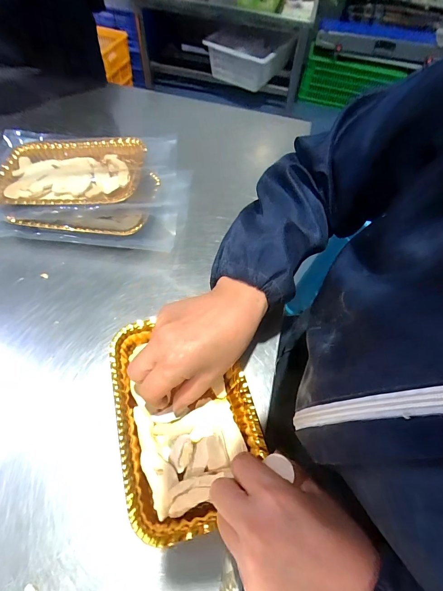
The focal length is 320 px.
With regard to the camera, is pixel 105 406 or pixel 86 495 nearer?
pixel 86 495

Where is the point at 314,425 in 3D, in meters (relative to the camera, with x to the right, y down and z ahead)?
(0.065, 0.092, 0.225)

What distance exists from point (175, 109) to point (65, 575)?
2.861ft

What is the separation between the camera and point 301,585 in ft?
0.607

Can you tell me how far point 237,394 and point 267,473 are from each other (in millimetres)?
93

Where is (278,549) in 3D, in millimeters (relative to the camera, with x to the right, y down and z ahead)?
(34, 153, 192)

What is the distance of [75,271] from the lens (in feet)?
1.314

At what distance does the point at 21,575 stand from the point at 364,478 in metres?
0.266

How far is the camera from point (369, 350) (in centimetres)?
19.6

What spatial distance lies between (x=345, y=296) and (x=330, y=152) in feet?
0.492

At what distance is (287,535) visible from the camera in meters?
0.195

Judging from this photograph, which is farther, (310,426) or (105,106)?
(105,106)

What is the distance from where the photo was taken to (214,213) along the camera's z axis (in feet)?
1.523

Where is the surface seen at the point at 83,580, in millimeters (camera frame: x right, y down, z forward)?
(-107, 219, 246)

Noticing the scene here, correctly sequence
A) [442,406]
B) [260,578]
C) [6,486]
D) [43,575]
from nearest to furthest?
[442,406] → [260,578] → [43,575] → [6,486]

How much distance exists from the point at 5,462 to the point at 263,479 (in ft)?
0.764

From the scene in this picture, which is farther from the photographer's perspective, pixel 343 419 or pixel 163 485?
pixel 163 485

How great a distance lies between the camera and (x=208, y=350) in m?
0.257

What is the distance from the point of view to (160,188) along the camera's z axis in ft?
1.410

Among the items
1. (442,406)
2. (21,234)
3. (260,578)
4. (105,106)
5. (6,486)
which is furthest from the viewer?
(105,106)

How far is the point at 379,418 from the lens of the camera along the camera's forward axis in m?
0.180

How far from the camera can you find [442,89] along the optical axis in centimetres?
22.1

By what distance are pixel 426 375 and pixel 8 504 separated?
1.096ft
